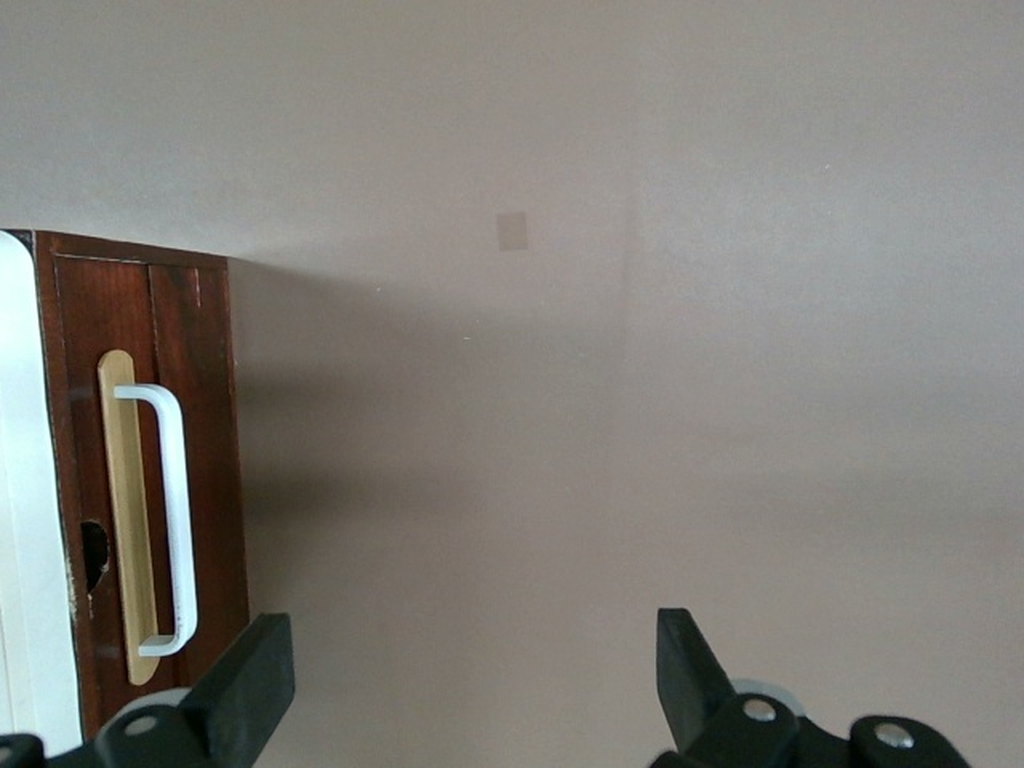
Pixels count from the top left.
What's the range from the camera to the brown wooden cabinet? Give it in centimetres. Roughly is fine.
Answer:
42 cm
